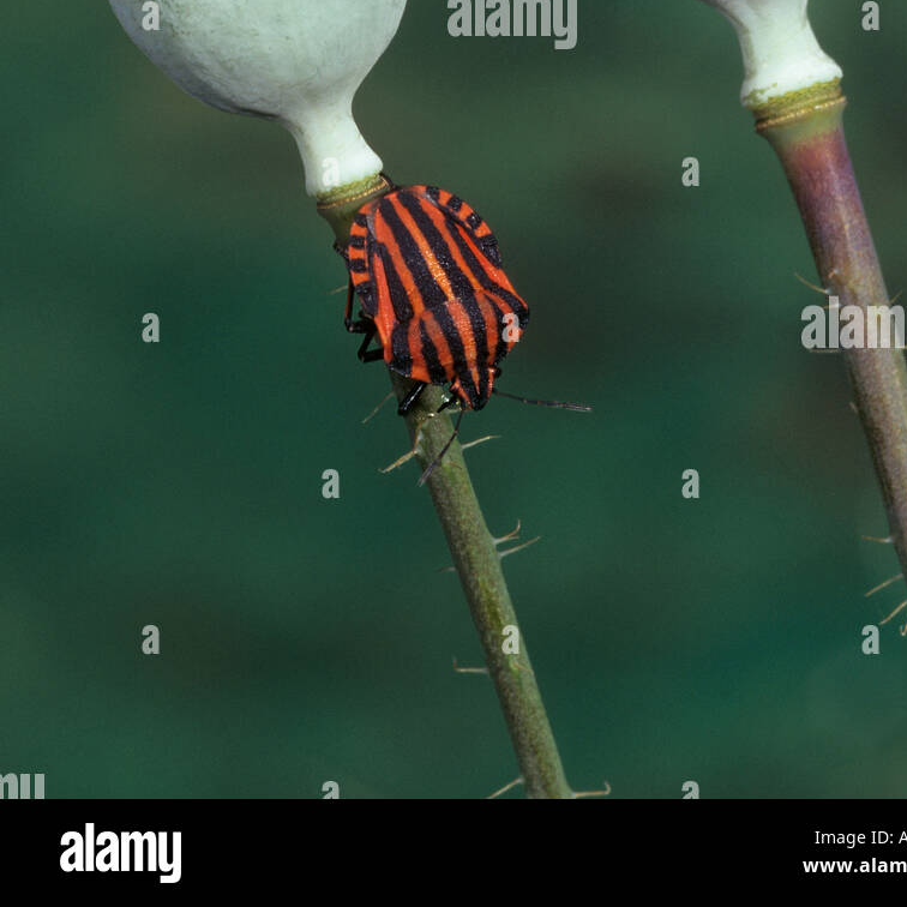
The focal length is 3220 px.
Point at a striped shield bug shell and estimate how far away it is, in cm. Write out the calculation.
Location: (432, 292)
Edges: (388, 192), (482, 407)
Apparent span = √((482 - 388)² + (407 - 192)²) = 235 px
Real span ≈ 1.1 cm
Distance from the camera = focal length × real span / apparent span = 3220 × 1.1 / 235 = 15.1 cm
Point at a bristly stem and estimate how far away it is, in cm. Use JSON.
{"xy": [892, 428], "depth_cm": 15.3}
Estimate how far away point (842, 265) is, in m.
0.154
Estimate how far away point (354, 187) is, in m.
0.156
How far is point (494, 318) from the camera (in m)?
0.154
